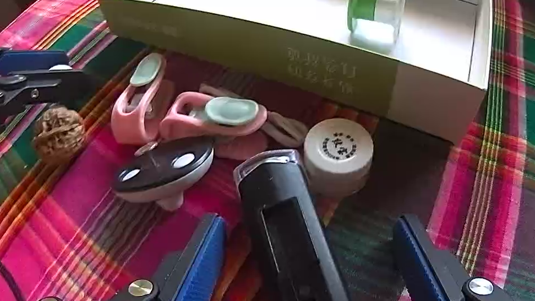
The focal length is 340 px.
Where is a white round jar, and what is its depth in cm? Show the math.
Position in the image: (340, 150)
Endpoints: (326, 196), (346, 119)
Apparent size = sqrt((346 - 326)^2 + (196 - 119)^2) = 80 px
Actual size: about 3.1 cm
Depth = focal length * actual size / apparent size = 340 * 3.1 / 80 = 13.2 cm
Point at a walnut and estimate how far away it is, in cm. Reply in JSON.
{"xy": [59, 134], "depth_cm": 13.2}
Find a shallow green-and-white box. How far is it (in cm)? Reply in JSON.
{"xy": [254, 39], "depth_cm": 15.2}
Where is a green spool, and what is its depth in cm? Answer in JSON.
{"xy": [376, 7], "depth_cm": 17.6}
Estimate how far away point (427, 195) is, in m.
0.13
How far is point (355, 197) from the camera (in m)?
0.13
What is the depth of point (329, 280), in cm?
9.3
